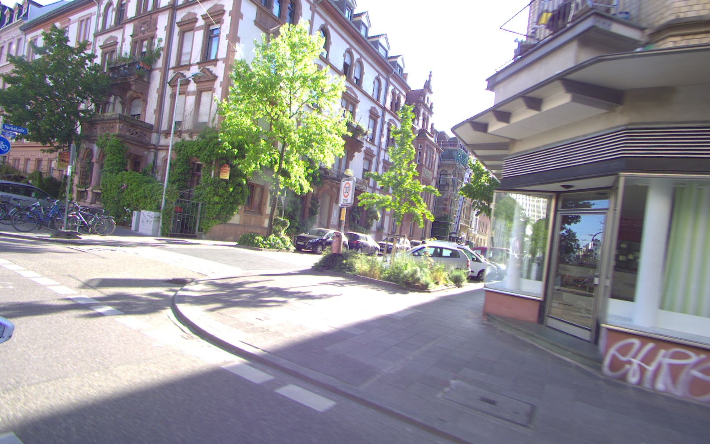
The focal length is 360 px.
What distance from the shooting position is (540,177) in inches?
252

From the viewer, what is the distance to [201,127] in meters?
20.3

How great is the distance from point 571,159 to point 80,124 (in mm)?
26334

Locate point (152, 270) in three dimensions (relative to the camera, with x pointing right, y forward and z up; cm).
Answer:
(-493, 879, -89)

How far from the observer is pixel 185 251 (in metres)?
13.2

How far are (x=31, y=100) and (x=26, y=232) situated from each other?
1354cm

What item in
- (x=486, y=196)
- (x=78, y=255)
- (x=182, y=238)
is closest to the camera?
(x=78, y=255)

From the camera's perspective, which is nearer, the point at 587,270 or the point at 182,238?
the point at 587,270

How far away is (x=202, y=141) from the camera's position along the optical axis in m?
18.5

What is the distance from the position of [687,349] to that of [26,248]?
45.0ft

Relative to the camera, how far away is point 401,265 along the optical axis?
11.8 metres

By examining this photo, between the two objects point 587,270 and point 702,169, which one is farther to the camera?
point 587,270

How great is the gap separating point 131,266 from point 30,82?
1756 cm

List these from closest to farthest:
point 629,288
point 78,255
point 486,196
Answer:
point 78,255 < point 629,288 < point 486,196

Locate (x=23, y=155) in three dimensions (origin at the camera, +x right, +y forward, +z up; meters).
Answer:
(-29.16, 31.93, 6.46)

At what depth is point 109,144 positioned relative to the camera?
1948cm

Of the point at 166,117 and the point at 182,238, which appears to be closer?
the point at 182,238

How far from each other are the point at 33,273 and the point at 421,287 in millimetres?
8862

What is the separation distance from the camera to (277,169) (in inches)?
808

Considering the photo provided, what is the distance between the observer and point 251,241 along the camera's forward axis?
57.9 ft

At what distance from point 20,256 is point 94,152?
15847mm

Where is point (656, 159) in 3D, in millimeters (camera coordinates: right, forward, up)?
(3930, 4780, 917)

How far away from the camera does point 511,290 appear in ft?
24.6
